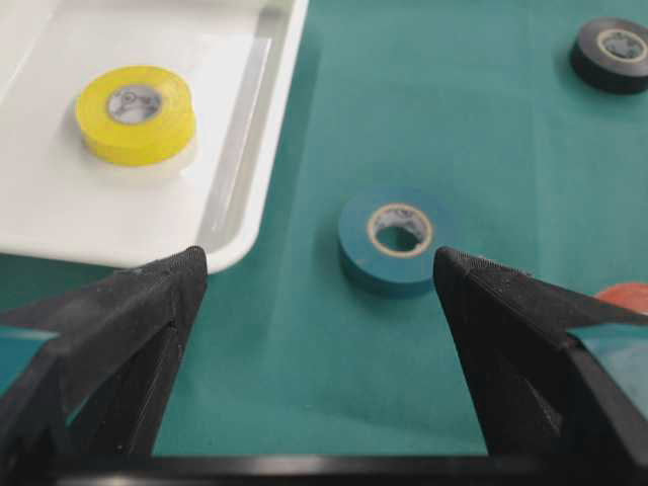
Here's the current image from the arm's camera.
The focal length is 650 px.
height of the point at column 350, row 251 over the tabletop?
Its height is 0.7 inches.

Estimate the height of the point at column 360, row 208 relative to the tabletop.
It's 0.7 inches up.

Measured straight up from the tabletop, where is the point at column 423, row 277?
It's 0.7 inches up.

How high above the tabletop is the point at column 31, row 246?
It's 1.6 inches up.

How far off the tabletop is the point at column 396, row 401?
Its height is 0.0 inches.

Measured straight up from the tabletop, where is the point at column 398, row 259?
Its height is 0.7 inches.

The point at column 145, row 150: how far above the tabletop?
Its height is 0.6 inches.

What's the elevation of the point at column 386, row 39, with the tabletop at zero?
Its height is 0.0 inches.

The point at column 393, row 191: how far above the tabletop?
It's 0.6 inches up.

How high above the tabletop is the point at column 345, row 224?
It's 0.7 inches up.

